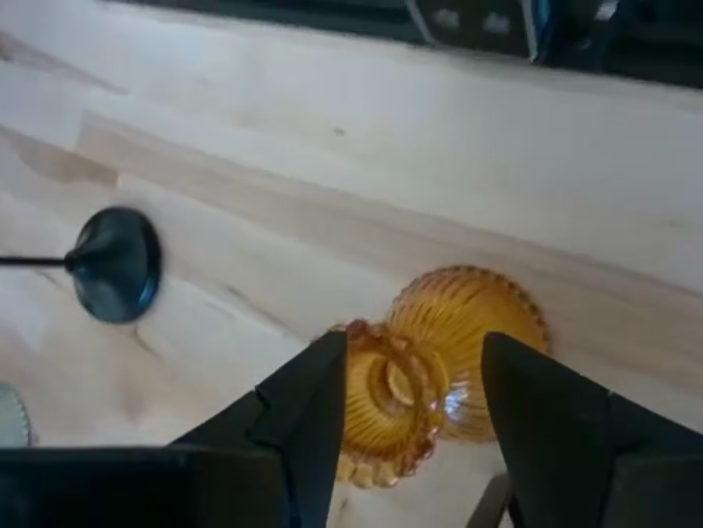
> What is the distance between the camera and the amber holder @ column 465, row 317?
142 mm.
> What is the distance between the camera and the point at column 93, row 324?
301 mm.
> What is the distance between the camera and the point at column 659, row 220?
155 mm.
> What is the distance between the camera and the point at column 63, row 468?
36 mm.
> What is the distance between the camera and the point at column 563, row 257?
169 mm.
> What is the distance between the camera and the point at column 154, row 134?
281 mm.
